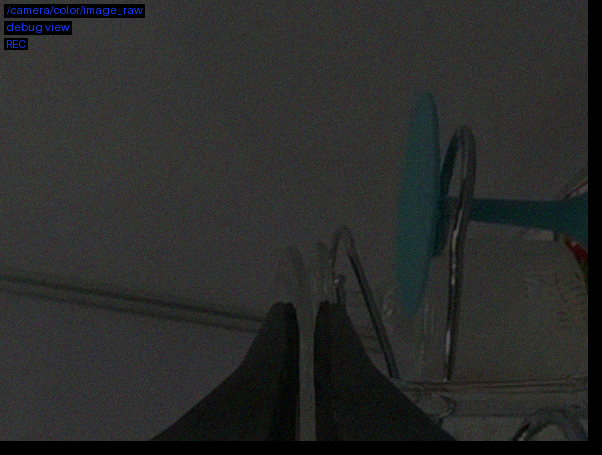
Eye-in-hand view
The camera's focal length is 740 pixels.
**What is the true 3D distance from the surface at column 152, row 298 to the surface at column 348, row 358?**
40.4 in

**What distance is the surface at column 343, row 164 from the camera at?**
31.6 in

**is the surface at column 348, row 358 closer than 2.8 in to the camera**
no

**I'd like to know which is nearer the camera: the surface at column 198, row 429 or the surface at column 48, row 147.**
the surface at column 198, row 429

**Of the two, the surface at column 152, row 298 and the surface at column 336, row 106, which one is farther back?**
the surface at column 152, row 298

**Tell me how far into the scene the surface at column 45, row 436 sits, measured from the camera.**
39.4 in

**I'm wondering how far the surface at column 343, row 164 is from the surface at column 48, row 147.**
12.7 in

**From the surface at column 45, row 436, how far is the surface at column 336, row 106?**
24.4 in

